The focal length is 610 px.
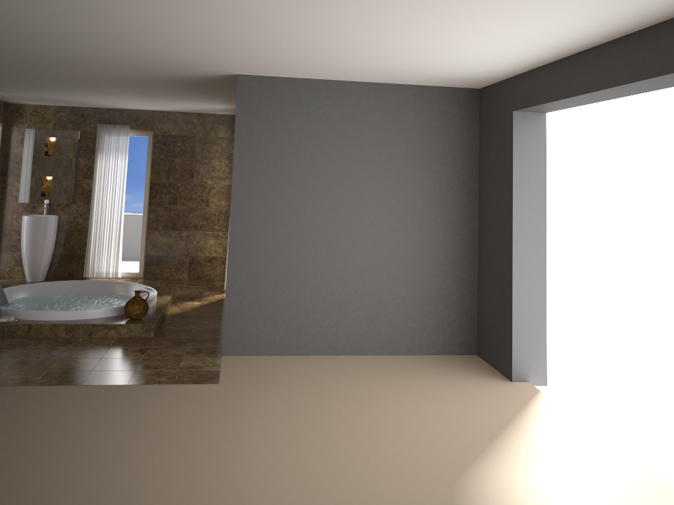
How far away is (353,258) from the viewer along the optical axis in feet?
18.7

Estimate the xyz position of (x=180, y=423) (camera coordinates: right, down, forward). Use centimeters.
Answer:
(-99, 105, 419)

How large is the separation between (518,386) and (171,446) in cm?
274

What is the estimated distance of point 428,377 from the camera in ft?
17.4

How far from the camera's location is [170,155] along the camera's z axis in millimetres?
9009

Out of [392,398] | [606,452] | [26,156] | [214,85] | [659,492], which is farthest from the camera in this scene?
[26,156]

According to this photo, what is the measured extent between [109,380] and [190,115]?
16.7ft

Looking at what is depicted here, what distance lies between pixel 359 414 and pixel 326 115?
256 cm

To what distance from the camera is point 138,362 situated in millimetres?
5363

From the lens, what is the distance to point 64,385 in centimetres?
476

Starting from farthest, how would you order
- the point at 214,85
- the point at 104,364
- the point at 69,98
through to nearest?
the point at 69,98 > the point at 214,85 > the point at 104,364

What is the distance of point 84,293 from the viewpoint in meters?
7.64

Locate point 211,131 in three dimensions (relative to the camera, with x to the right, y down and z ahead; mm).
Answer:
(-1908, -1814, 9055)

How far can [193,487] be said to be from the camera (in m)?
3.42

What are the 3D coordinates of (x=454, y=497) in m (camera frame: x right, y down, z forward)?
(0.59, 1.20, 3.43)

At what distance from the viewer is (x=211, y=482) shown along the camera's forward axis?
3466 mm

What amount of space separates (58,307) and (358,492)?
4652 mm

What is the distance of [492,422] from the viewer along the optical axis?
14.5 ft

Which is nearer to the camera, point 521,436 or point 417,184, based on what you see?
point 521,436

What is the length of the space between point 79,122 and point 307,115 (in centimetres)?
486

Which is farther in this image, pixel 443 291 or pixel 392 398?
pixel 443 291

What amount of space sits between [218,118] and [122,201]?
185cm

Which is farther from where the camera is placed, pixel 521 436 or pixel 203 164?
pixel 203 164
